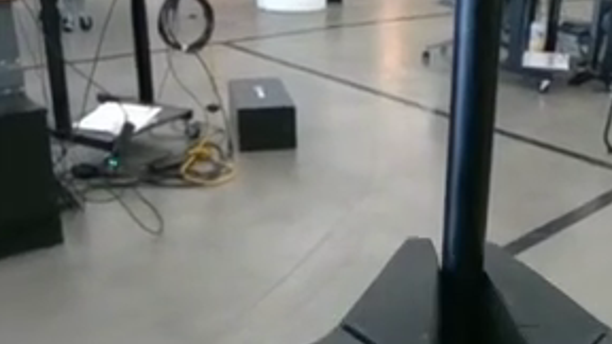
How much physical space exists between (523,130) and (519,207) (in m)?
0.935

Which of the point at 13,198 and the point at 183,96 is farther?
the point at 183,96

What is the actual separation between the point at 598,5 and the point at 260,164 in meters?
2.527

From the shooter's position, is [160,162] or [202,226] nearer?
[202,226]

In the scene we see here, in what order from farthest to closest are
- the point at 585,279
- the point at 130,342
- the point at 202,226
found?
the point at 202,226 > the point at 585,279 > the point at 130,342

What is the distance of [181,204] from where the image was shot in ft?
9.023

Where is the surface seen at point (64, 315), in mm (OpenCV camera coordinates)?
(-678, 407, 2069)

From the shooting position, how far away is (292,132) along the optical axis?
10.732 feet

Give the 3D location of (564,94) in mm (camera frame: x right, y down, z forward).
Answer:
(1584, -475, 4049)

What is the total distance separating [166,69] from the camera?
4094mm

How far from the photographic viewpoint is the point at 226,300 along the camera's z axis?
2.126 meters

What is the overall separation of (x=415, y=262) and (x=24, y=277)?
7.776 feet

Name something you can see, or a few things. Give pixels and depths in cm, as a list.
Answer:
- tall black holder (474,15): 8.4 cm

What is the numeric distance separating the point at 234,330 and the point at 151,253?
0.546 m

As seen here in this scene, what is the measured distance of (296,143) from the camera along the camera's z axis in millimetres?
3293

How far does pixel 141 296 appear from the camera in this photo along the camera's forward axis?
2.152m

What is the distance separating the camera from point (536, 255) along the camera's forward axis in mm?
2317

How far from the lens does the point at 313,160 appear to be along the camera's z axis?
3.157 metres
